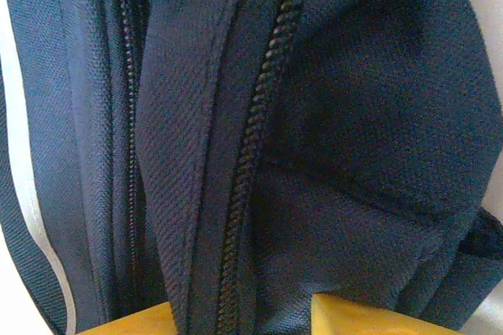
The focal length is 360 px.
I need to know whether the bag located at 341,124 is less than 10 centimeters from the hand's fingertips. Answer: Yep.
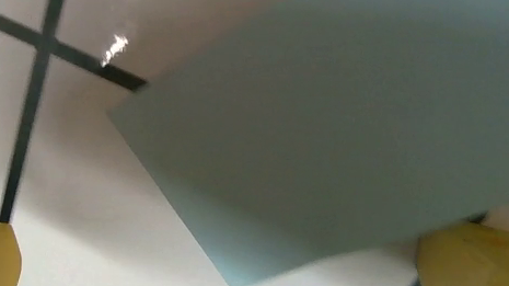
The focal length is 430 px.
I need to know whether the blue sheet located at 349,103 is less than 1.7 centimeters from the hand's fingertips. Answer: Nope.
